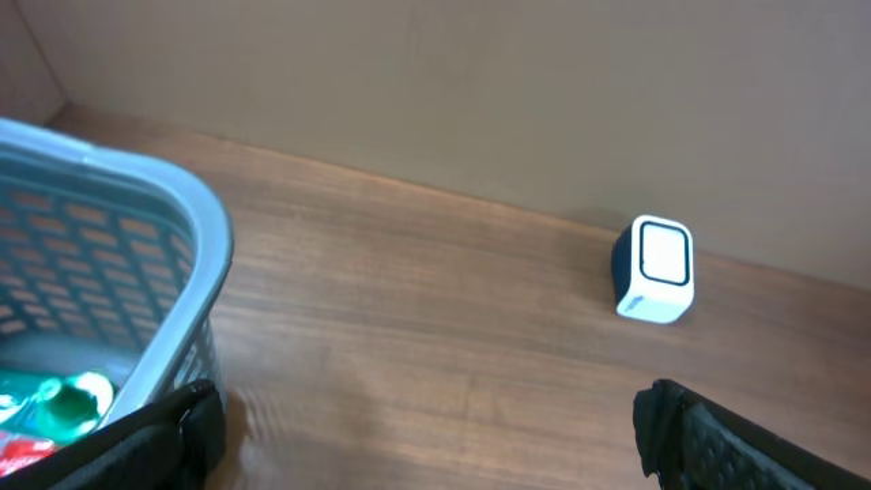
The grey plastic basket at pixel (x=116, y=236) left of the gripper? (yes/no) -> Yes.
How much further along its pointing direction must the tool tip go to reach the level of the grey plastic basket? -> Approx. 18.4 cm.
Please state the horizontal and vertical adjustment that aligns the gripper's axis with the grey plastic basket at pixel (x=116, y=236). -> Left 20.6 cm / down 4.6 cm.
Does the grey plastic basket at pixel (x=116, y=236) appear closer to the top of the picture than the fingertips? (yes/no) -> Yes.
